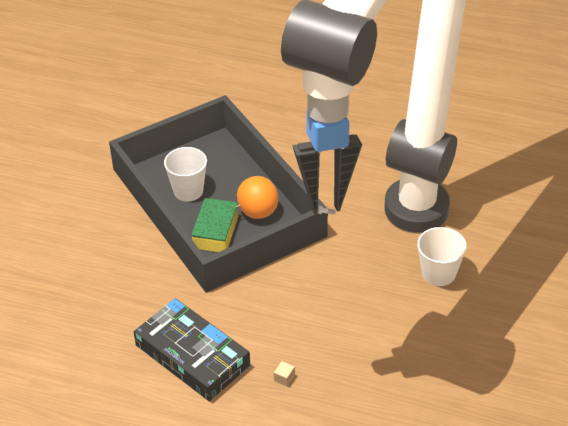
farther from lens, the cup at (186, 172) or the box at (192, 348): cup
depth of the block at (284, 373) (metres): 2.08
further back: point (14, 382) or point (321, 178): point (321, 178)
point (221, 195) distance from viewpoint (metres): 2.40
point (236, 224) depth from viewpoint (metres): 2.35
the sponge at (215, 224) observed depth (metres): 2.30
